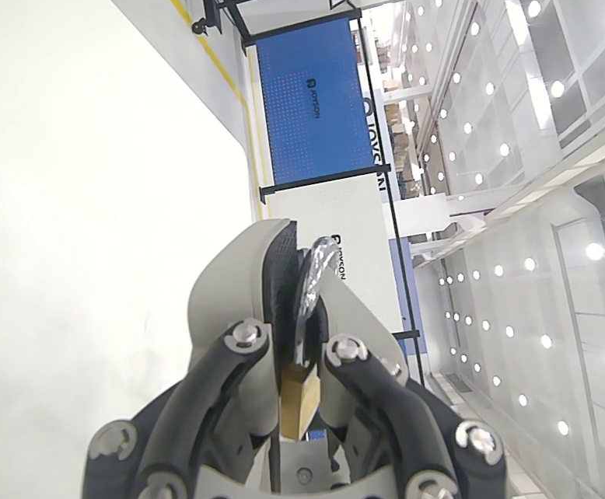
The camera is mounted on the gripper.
**Question:** Tell me the distance between the camera and the spot at (x=442, y=260). Use a full sentence.
**Answer:** The camera is separated from the spot at (x=442, y=260) by 22 feet.

**Question:** The lock at (x=299, y=403) is how far from the spot at (x=260, y=20)? Use a full sentence.
**Answer:** The distance from the spot at (x=260, y=20) to the lock at (x=299, y=403) is 12 feet.

**Question:** Are the camera and the lock at (x=299, y=403) more than 0.2 feet apart? Reply YES or NO.
**Answer:** YES.

